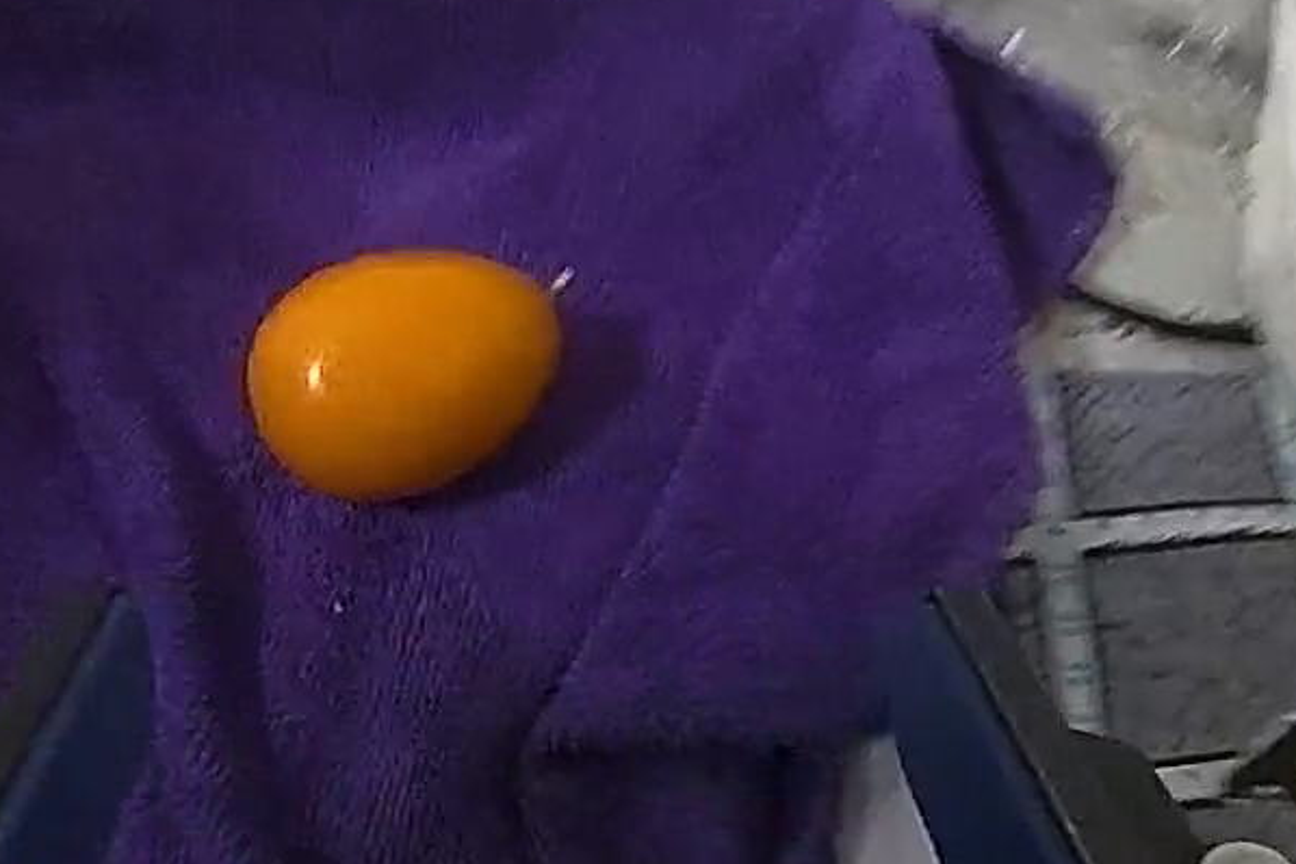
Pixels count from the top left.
**For a narrow frame that holds only half the photo, right or left, which half should go in so the kumquat is included?**
Left.

**A crop window starts centred on the image; to move it farther from the kumquat, should it slide left or right?**
Right.

